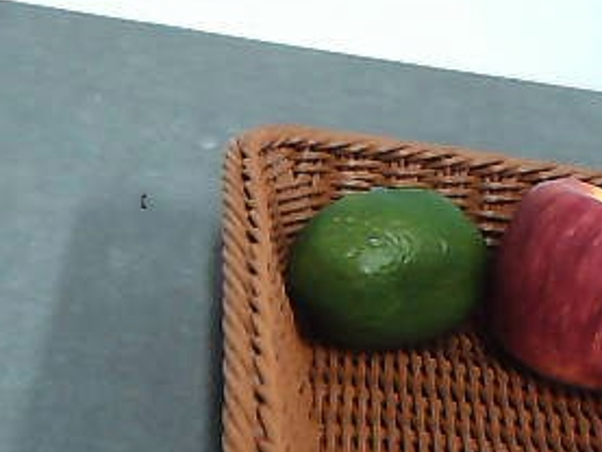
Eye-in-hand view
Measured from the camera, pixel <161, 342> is 0.367 m away.
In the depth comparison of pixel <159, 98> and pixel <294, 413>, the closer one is pixel <294, 413>.
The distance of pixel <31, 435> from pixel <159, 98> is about 0.324 m.
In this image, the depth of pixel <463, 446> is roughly 0.327 m.
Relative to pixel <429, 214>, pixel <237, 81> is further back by 0.298 m.
